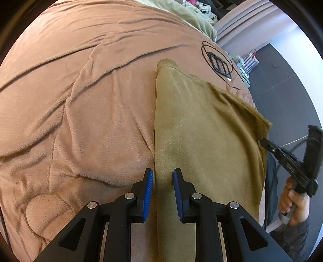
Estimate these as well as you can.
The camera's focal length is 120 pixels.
Does the camera see the pinkish-brown blanket seen at (80, 112) from a shorter distance than the olive-tan garment seen at (202, 131)? Yes or no?
Answer: yes
The point at (135, 62) — depth (m)? Round it.
Answer: 0.17 m.
What is the distance between the camera and the point at (71, 108) (m)? Round it.
Answer: About 0.10 m from the camera.
What distance separates the point at (232, 225) from the camera (m)? Round it.
Answer: Maybe 0.05 m.
Can you tell how far the point at (219, 141) is from the camera (m)? Round it.
Answer: Estimated at 0.19 m.
What's the distance from my viewpoint to the point at (227, 49) (m)? Round it.
Answer: 1.07 m from the camera.
